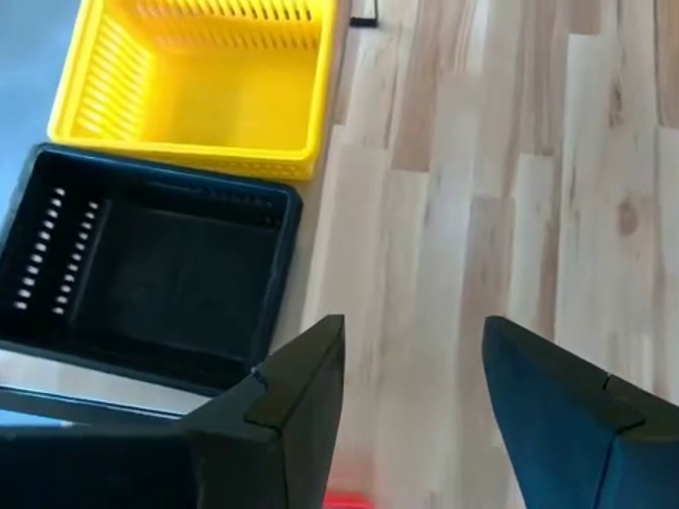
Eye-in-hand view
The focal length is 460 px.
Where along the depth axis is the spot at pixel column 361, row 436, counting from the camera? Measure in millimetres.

412 mm.

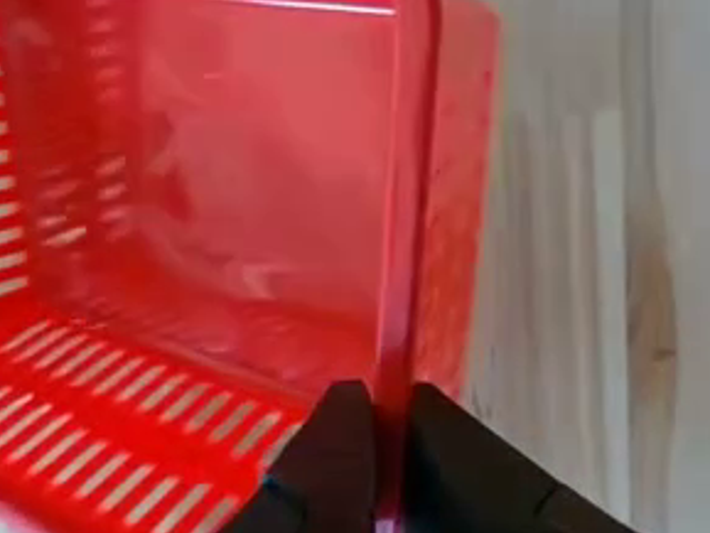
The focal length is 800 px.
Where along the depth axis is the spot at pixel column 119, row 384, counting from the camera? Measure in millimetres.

202 mm.

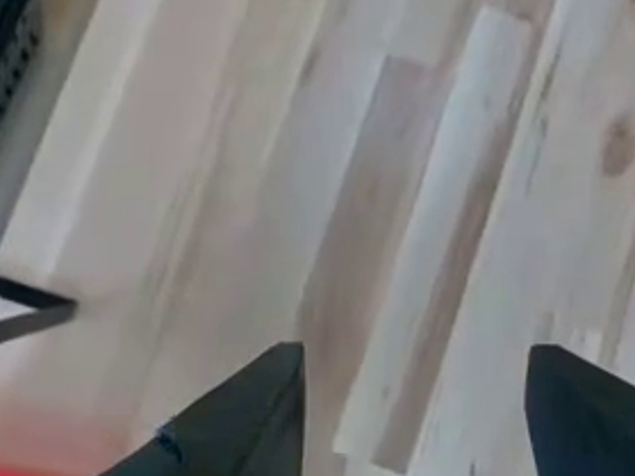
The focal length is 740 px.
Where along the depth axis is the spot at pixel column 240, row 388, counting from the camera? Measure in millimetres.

88 mm.

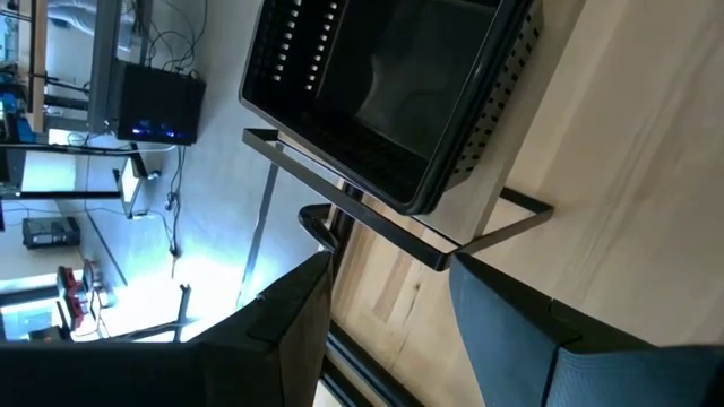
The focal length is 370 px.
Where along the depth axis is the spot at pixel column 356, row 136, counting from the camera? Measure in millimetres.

216 mm.

